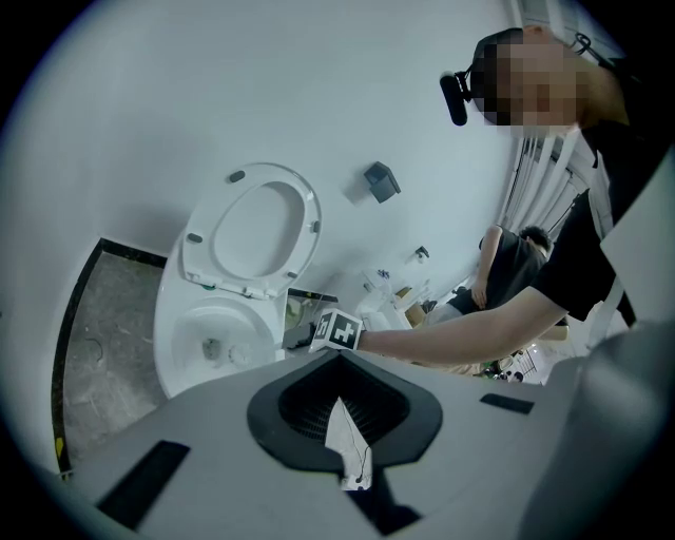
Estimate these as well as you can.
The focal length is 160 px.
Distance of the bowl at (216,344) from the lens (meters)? 0.530m
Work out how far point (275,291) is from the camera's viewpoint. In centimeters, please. 57.0cm
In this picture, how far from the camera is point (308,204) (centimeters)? 44.6cm
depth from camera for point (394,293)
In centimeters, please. 223.8cm
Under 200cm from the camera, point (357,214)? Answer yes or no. yes
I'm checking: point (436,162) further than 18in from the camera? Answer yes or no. yes
